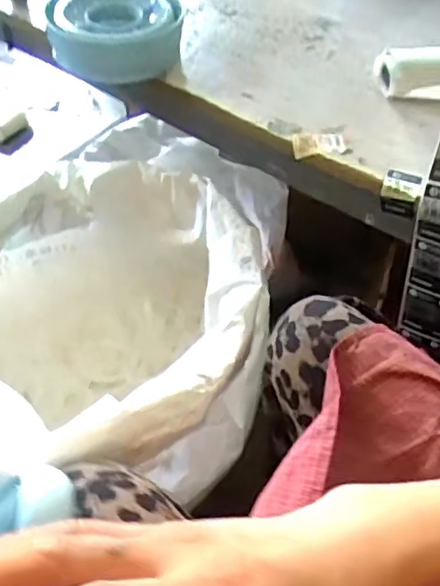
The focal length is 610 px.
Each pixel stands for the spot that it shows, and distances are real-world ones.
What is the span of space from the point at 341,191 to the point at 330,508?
41.1cm

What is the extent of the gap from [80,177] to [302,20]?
1.184 feet

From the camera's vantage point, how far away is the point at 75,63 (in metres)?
0.727

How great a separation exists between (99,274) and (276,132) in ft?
0.815

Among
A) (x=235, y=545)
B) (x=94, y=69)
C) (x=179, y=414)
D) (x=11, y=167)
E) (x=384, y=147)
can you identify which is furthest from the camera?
(x=11, y=167)

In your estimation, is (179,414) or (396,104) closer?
(179,414)

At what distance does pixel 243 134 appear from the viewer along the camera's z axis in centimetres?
66.1

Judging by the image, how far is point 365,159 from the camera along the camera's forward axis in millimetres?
626

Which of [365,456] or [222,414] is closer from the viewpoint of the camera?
[365,456]

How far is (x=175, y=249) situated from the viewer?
694mm

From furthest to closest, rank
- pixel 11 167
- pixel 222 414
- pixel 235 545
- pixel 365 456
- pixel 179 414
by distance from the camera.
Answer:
pixel 11 167 → pixel 222 414 → pixel 179 414 → pixel 365 456 → pixel 235 545

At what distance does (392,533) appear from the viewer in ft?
0.829

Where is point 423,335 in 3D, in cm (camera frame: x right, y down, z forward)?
(21.5, 4.5, 64.9)

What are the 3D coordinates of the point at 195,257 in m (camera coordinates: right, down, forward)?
(-0.028, -0.040, 0.695)

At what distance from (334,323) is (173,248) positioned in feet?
0.798

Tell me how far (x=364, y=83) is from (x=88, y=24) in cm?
31.8

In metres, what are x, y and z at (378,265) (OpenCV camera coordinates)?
(0.325, -0.055, 1.268)

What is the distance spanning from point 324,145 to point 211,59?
0.188 metres

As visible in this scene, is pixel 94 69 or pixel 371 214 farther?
pixel 94 69

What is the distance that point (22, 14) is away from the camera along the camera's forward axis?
81.5cm

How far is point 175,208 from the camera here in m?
0.691

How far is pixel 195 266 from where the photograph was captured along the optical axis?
0.701 metres

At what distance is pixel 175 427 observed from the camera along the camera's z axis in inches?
19.99
